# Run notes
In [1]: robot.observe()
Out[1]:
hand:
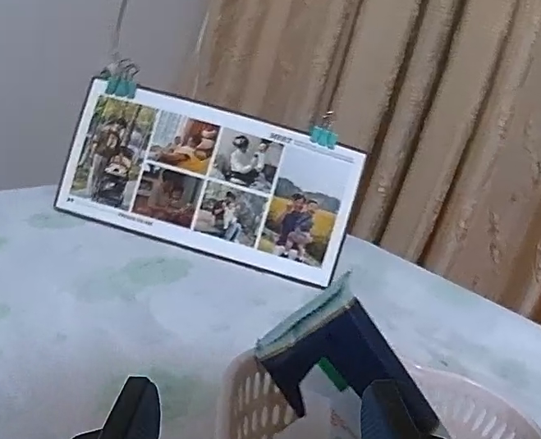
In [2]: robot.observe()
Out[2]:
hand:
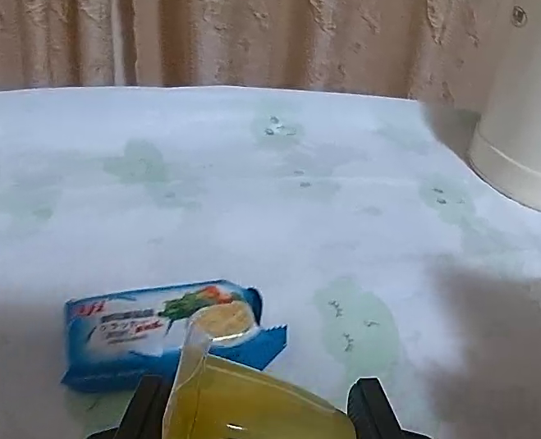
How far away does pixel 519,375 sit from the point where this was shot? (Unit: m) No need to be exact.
0.23m
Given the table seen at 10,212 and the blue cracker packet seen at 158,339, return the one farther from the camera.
The table
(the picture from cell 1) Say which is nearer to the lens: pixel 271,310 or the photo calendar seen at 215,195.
Pixel 271,310
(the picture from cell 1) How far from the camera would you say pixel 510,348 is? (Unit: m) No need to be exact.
0.47m
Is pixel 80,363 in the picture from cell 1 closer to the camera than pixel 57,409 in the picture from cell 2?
No
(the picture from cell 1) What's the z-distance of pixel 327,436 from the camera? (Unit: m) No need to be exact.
0.18m
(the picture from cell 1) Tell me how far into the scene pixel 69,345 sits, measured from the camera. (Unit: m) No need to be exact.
0.29m
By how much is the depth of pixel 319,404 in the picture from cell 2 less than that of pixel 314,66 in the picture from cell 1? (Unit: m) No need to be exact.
0.91m
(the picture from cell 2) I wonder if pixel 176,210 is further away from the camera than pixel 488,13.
No
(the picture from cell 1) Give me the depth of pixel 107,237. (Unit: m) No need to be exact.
0.46m
